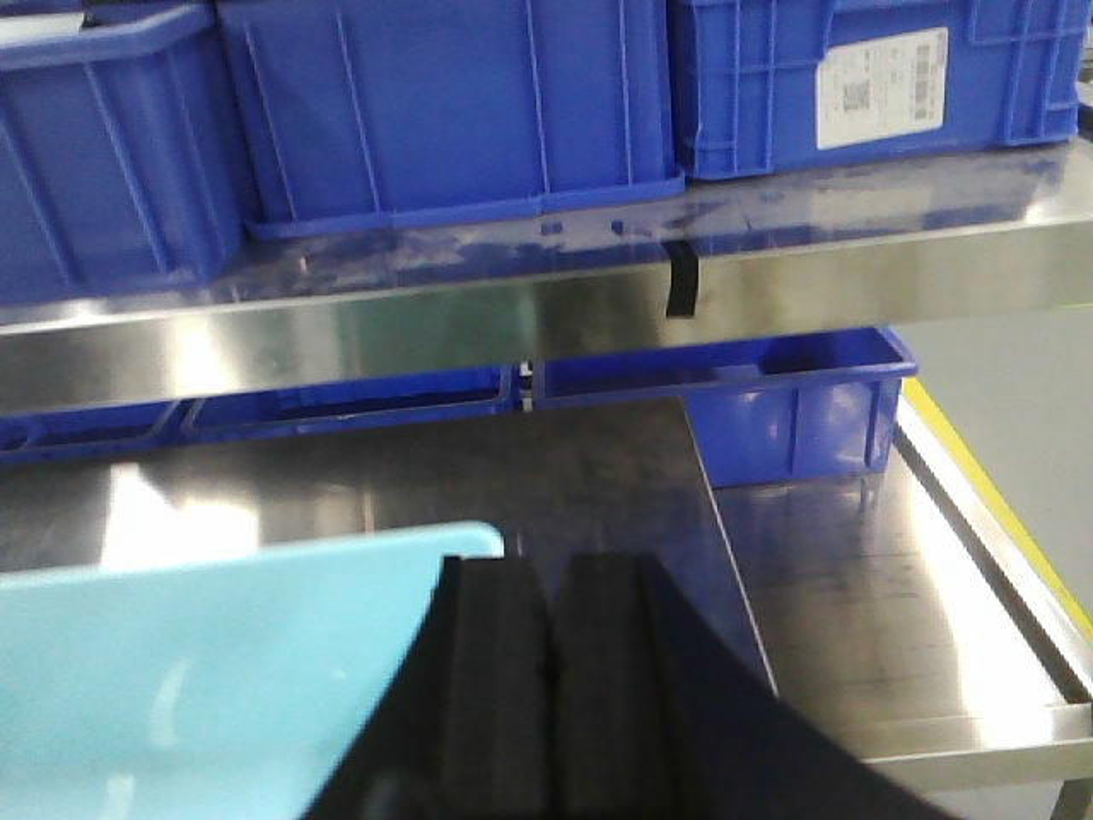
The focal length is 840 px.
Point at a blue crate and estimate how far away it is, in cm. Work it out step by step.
Position in the image: (757, 64)
Opposite edges: (673, 89), (1075, 89)
Apparent size = 1075 - 673 = 402 px
Real size ≈ 31.5 cm
Depth = focal length × real size / apparent size = 840 × 31.5 / 402 = 65.8 cm
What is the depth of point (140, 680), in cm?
35.0
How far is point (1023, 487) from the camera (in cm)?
167.1
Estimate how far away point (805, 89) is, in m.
0.67
